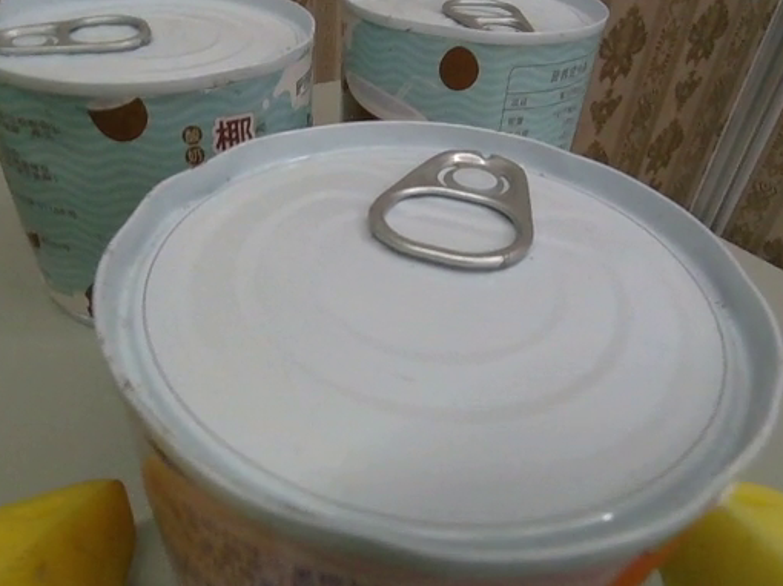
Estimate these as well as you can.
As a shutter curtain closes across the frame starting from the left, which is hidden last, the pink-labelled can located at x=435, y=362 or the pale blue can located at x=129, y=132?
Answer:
the pink-labelled can
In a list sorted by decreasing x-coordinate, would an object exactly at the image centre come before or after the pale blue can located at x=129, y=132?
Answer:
before
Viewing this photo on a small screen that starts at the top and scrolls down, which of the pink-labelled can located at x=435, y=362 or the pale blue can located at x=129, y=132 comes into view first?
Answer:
the pale blue can
